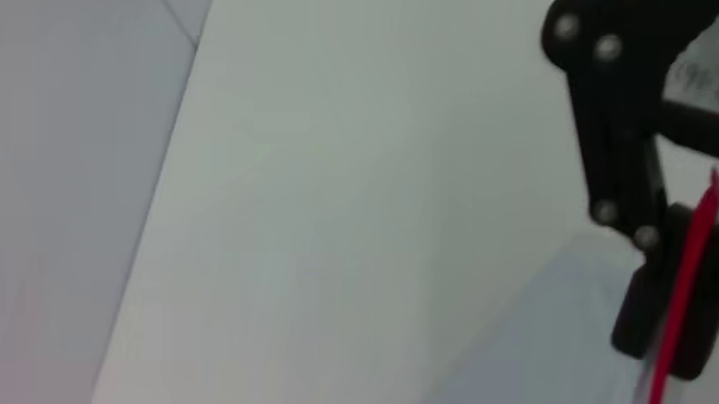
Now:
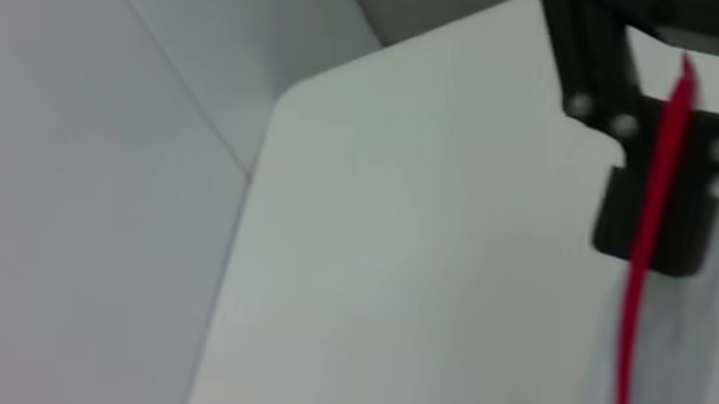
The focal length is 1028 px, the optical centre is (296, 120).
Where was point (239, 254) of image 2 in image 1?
[184, 126]
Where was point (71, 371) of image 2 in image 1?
[10, 250]
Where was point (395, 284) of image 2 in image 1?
[346, 165]
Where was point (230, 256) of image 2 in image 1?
[176, 128]
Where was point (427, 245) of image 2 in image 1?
[380, 126]
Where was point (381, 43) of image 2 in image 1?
out of view
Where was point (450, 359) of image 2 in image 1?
[402, 244]
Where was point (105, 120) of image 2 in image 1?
out of view
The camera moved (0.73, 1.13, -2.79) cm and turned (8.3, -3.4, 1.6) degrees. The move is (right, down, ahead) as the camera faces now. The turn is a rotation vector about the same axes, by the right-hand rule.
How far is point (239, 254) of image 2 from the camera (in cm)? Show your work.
In image 1: (184, 126)
Lens distortion: small
Corrected for the turn = (184, 126) rotated by (-8.3, 3.4, -1.6) degrees = (247, 278)
Parallax in y = 278 - 254 = 24 px
Pixels from centre = 278 - 120 = 158 px
Depth = (focal length * move down - pixels from centre * move ahead) / parallax = (1028 * 1.13 - 158 * (-2.79)) / 24 = (1161.64 - (-440.82)) / 24 = 1602.46 / 24 = 66.8 cm
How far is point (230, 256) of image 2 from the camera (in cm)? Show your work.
In image 1: (176, 128)
Lens distortion: small
Corrected for the turn = (176, 128) rotated by (-8.3, 3.4, -1.6) degrees = (239, 280)
Parallax in y = 280 - 256 = 24 px
Pixels from centre = 280 - 120 = 160 px
Depth = (focal length * move down - pixels from centre * move ahead) / parallax = (1028 * 1.13 - 160 * (-2.79)) / 24 = (1161.64 - (-446.4)) / 24 = 1608.04 / 24 = 67.0 cm
